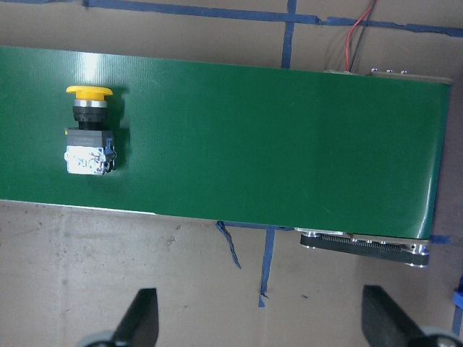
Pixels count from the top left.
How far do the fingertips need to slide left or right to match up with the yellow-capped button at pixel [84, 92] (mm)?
Left: 149 millimetres

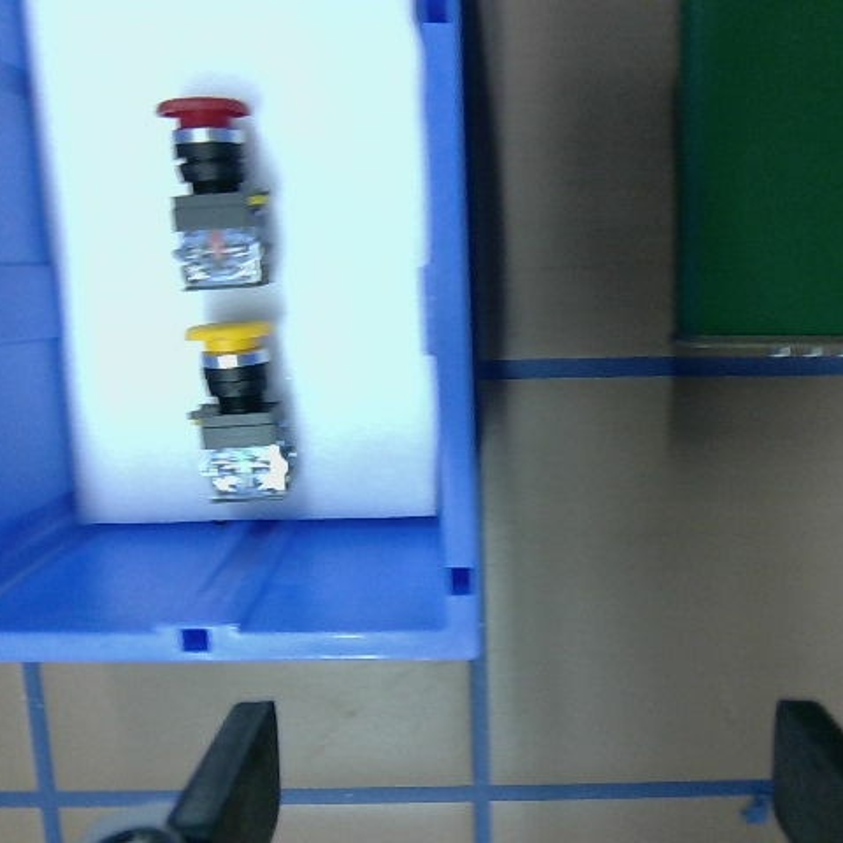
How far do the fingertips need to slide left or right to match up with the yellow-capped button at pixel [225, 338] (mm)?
Left: 120 millimetres

